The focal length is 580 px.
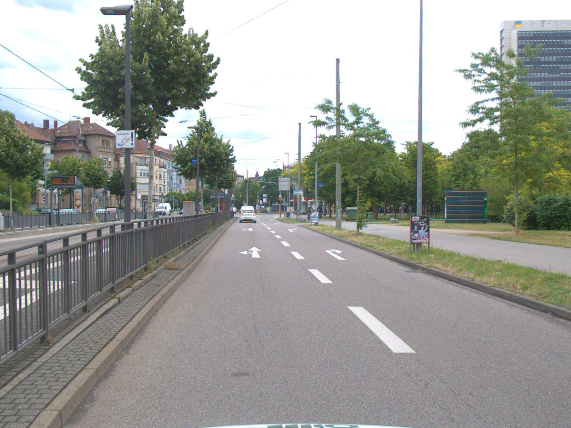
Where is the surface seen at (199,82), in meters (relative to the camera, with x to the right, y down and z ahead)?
(-2.08, -3.04, 13.92)

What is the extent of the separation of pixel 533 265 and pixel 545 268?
61 centimetres

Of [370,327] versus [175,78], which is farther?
[175,78]

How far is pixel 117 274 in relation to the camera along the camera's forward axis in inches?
334

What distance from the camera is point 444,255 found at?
17.3 m

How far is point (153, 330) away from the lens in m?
6.84

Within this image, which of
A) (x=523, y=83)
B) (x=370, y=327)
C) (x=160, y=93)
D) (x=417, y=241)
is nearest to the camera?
(x=370, y=327)

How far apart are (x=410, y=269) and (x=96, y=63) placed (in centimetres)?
921

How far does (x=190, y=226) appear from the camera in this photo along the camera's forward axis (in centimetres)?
1975

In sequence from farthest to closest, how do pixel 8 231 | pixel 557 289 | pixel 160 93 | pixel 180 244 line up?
pixel 8 231 > pixel 180 244 > pixel 160 93 > pixel 557 289

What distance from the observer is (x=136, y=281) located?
31.3ft

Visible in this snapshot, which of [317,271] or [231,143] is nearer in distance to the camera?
[317,271]

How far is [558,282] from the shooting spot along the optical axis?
10922 mm

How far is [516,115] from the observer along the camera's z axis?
28297mm

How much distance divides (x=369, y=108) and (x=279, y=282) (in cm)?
2044

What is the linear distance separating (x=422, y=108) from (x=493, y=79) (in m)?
9.12

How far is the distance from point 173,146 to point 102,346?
2844 cm

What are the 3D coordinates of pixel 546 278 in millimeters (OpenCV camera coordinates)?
(5174, 1213, 11446)

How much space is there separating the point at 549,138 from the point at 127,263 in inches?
882

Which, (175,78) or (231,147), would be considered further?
(231,147)

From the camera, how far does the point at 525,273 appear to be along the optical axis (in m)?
12.5

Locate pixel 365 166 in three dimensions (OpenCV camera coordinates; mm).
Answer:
(4278, -2405, 30641)

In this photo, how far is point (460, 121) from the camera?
29.2 meters
